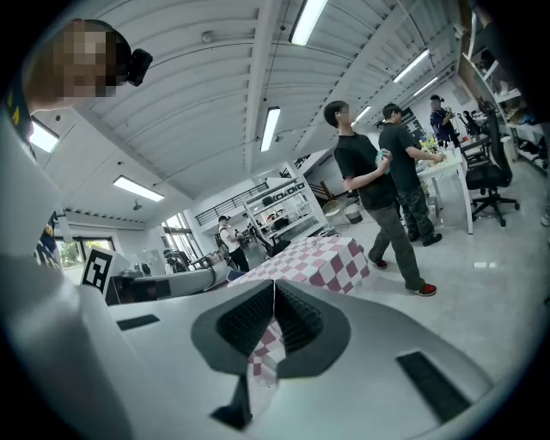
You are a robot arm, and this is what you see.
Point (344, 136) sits eighty-four centimetres from the camera.
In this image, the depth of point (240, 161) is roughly three hundred thirty-six centimetres.
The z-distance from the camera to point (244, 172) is four hundred two centimetres.
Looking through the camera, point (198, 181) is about three hundred twelve centimetres away.
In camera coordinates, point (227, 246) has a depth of two hundred fifty-seven centimetres.
